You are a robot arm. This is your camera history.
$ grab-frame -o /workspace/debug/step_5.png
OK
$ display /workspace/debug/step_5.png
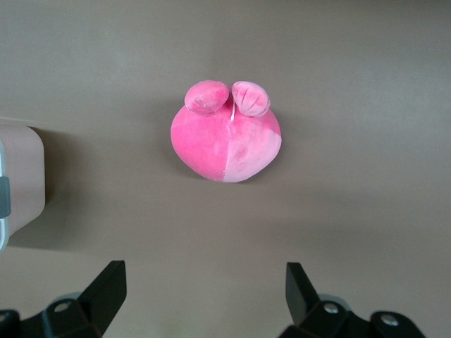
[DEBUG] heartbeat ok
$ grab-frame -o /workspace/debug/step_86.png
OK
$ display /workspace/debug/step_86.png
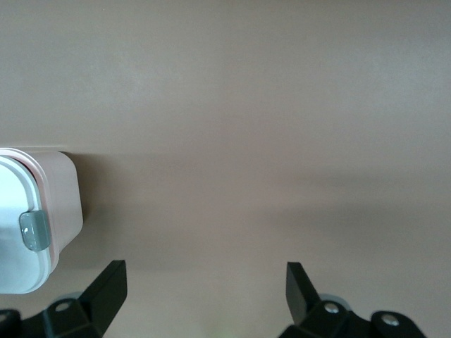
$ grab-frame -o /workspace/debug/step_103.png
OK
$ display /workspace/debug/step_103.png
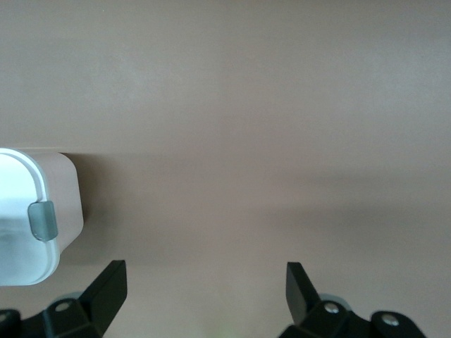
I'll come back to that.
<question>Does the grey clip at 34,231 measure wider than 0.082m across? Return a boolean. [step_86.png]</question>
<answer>false</answer>
